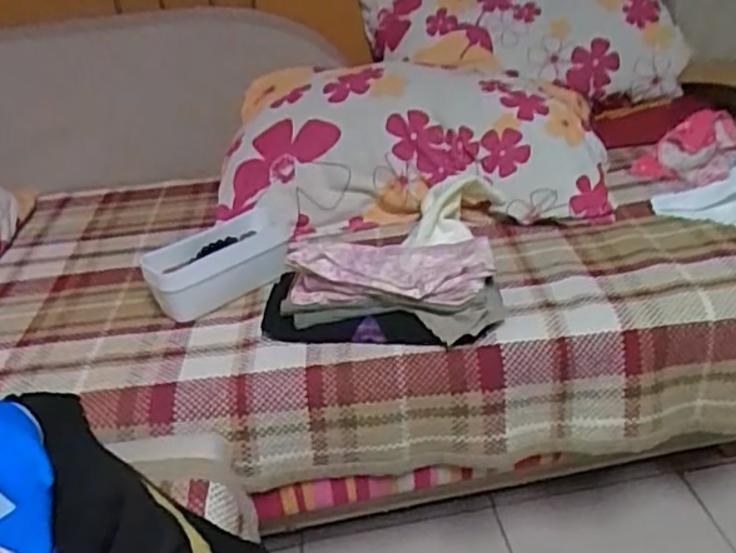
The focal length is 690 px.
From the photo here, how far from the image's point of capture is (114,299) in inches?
40.99

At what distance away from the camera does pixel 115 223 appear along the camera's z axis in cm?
130.2

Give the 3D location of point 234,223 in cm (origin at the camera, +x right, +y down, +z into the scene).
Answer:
(-20.6, -8.2, 106.8)

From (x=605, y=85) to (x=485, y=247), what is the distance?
0.69 metres

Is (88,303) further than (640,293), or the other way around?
(88,303)

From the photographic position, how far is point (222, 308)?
3.253ft

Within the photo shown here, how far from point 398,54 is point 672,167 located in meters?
0.60

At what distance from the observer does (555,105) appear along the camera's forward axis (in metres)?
1.14

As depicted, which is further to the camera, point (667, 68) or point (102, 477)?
point (667, 68)

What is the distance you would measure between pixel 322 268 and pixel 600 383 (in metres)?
0.38

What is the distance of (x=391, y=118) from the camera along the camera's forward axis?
3.650 feet

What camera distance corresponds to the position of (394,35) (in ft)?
5.05

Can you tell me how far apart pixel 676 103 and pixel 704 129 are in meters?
0.13

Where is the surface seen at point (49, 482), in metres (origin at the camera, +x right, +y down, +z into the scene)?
(-0.236, 0.152, 0.515)

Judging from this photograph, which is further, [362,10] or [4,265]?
[362,10]

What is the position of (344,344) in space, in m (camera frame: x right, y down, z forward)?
(-0.029, 0.087, 0.883)

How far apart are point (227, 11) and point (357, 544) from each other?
105.7cm

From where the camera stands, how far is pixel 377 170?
1.15 metres

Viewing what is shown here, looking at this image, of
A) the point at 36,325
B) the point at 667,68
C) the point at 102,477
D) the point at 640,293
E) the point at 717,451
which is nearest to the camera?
the point at 102,477

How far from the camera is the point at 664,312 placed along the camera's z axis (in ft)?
2.88

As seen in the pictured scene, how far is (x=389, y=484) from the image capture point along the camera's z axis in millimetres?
894

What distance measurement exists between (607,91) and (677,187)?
1.119ft

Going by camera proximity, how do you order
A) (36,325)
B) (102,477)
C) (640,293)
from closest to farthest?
(102,477) → (640,293) → (36,325)
